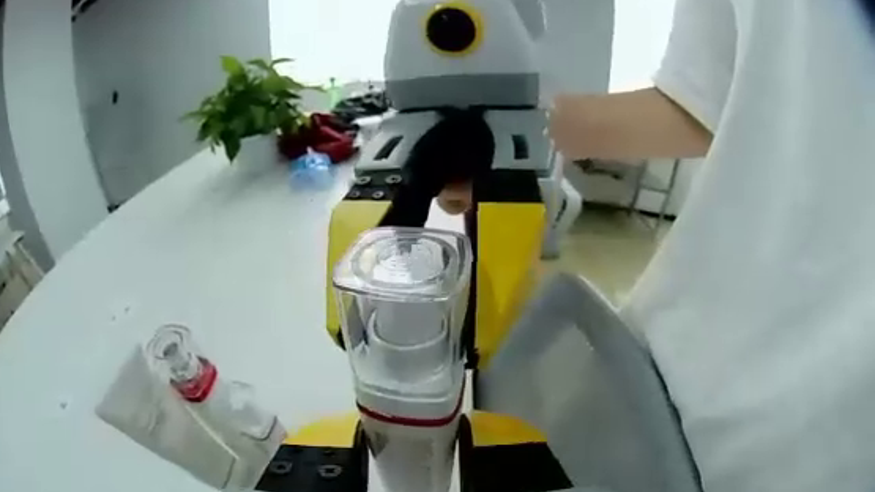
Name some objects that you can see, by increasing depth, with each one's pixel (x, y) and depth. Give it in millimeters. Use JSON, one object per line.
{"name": "green potted plant", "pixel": [257, 103], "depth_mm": 781}
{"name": "red cloth", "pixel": [327, 134], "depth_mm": 918}

